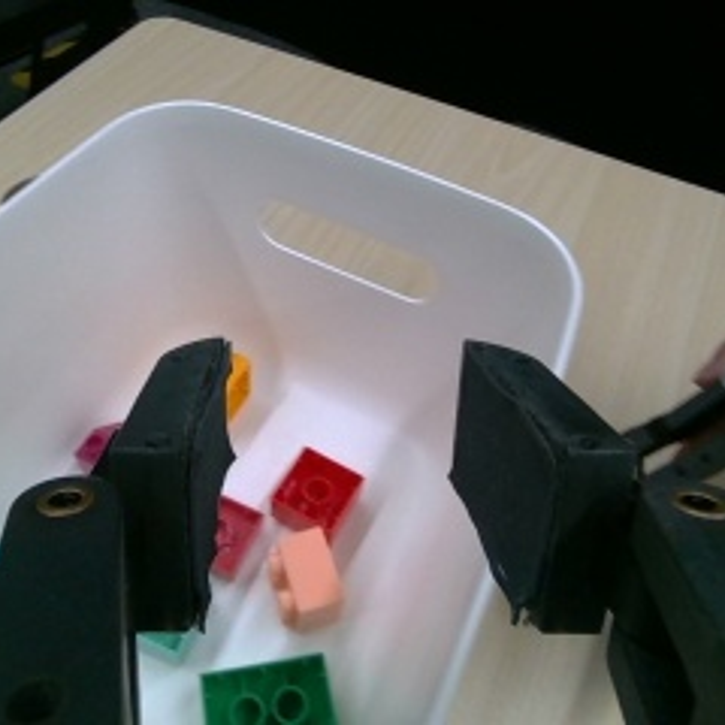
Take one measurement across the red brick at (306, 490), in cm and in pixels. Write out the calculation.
Actual span ≈ 3.2 cm
Edges: (281, 477), (345, 512)
Span in pixels = sqrt((345 - 281)^2 + (512 - 477)^2) = 73 px
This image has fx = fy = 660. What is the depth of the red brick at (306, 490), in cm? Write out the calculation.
Distance from the camera = focal length * actual span / span in pixels = 660 * 3.2 / 73 = 28.9 cm
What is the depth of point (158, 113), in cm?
25.4
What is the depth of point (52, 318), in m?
0.26
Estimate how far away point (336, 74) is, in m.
0.55
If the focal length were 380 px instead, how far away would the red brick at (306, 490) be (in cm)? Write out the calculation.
Distance from the camera = focal length * actual span / span in pixels = 380 * 3.2 / 73 = 16.7 cm
